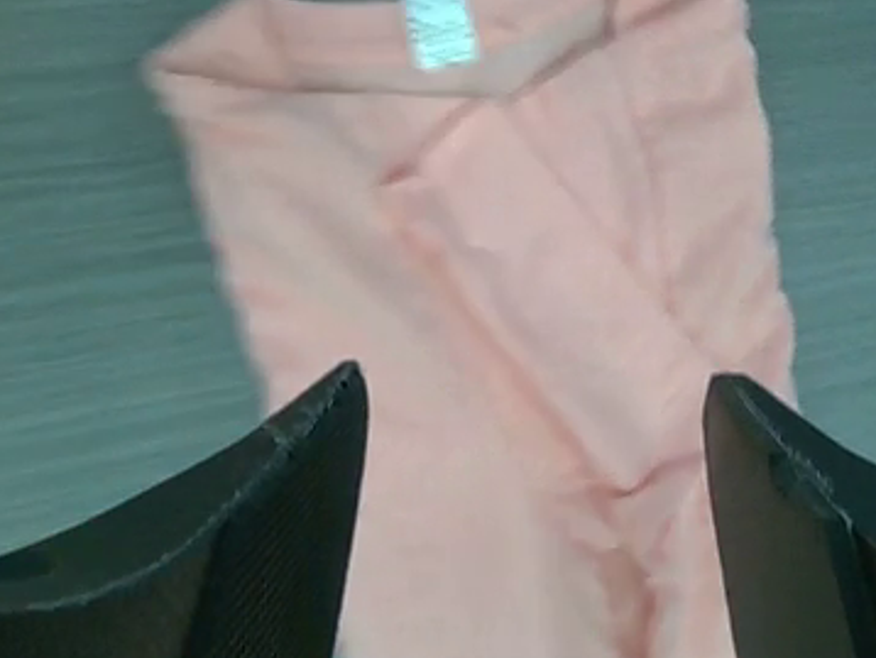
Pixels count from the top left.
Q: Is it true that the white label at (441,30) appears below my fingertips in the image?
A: No.
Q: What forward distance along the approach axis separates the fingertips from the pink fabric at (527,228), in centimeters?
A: 20.2cm.
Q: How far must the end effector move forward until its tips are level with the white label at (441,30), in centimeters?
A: 26.1cm.
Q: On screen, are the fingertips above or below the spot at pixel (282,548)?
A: Above.
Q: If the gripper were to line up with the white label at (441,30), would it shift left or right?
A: Left.
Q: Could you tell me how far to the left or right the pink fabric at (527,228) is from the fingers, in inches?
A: Left by 0.5in.
